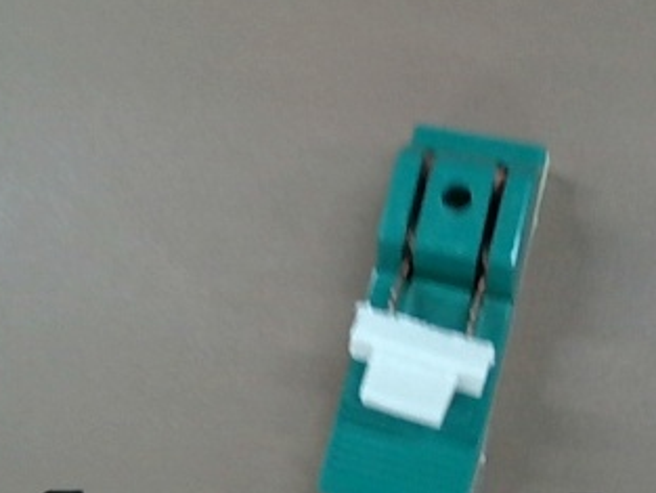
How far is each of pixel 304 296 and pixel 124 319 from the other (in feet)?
0.22

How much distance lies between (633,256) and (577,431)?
6.0cm

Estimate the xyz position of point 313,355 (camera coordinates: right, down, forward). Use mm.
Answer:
(-5, 37, 278)

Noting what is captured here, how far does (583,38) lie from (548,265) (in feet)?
0.28

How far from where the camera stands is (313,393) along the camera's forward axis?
0.28 meters

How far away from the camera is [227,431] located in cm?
27.7

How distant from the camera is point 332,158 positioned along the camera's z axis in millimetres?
293

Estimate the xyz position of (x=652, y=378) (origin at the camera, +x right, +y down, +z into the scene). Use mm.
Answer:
(104, 42, 254)

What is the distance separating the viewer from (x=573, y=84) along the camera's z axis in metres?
0.28

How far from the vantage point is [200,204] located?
0.981 ft

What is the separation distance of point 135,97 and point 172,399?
4.55 inches

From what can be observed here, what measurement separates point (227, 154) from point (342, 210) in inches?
1.94

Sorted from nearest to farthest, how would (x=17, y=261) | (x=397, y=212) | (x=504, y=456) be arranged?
(x=397, y=212)
(x=504, y=456)
(x=17, y=261)

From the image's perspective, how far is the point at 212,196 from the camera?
29.9 centimetres

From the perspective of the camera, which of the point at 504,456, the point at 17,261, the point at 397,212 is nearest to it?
the point at 397,212

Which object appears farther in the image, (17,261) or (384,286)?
(17,261)

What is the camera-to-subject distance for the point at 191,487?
275 mm

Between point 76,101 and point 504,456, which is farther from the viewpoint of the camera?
point 76,101

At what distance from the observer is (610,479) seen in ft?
0.82

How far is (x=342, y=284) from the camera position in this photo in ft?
0.92

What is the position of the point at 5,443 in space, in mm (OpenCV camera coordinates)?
(-113, 69, 293)

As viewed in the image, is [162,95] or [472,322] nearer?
[472,322]

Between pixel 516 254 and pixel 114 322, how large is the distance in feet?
0.49
